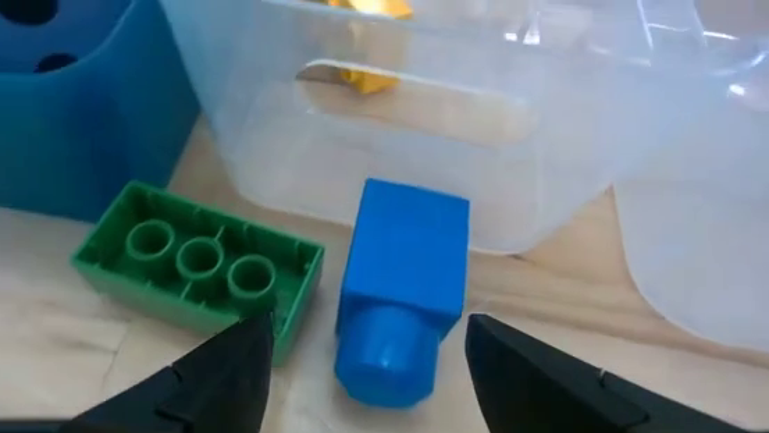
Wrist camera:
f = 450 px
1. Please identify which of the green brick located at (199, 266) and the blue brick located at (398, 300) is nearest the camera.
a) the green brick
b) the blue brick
b
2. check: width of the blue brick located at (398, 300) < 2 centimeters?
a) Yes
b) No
b
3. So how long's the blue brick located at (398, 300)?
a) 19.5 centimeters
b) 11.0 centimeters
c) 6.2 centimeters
c
